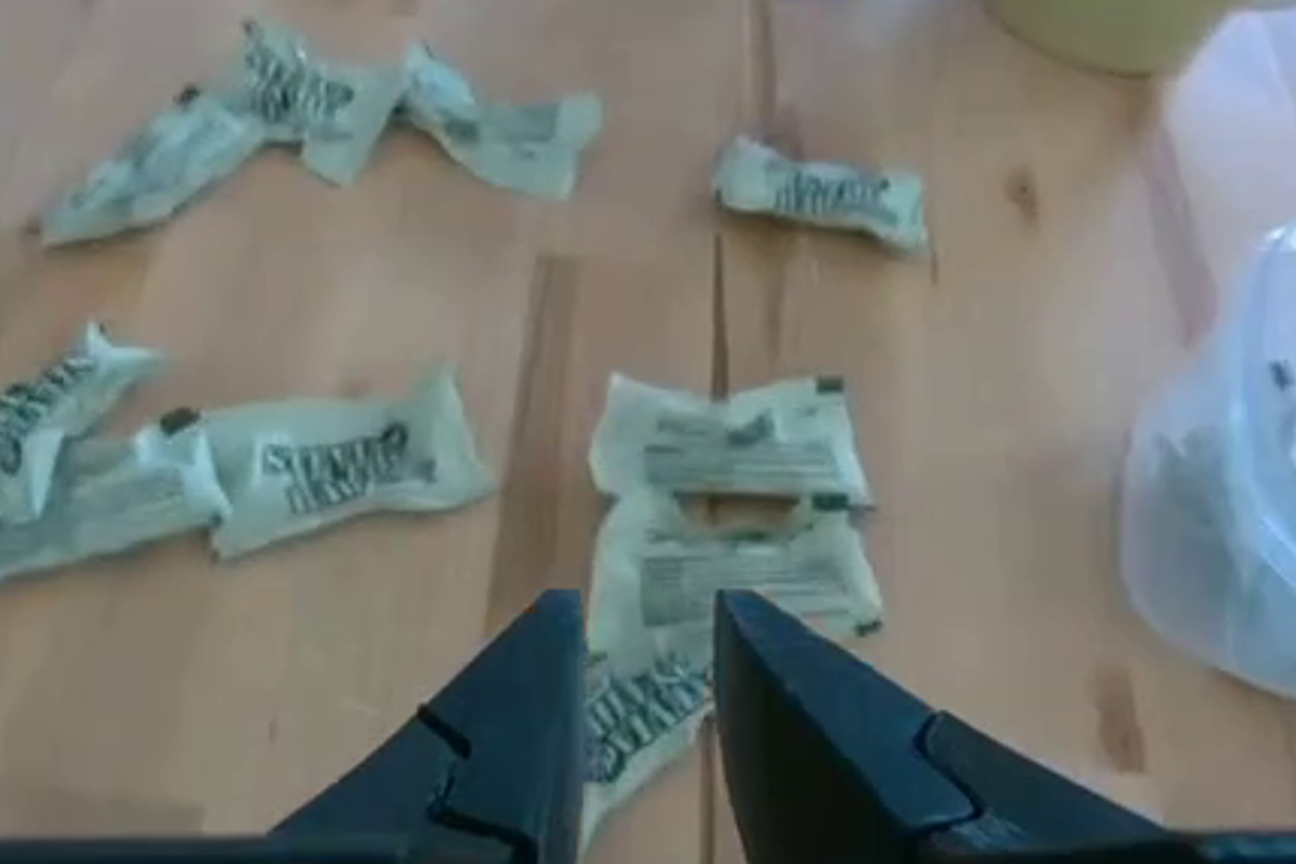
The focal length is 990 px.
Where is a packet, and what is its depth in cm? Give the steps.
Position in the image: (829, 194)
Opposite edges: (719, 165), (921, 216)
Span in the image = √((921 − 719)² + (216 − 165)²) = 208 px
True span ≈ 5.3 cm
Depth = focal length × true span / span in the image = 990 × 5.3 / 208 = 25.2 cm
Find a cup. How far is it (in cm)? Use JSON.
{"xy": [1116, 1], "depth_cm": 27.6}
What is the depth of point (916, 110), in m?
0.276
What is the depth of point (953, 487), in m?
0.214
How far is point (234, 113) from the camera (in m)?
0.245
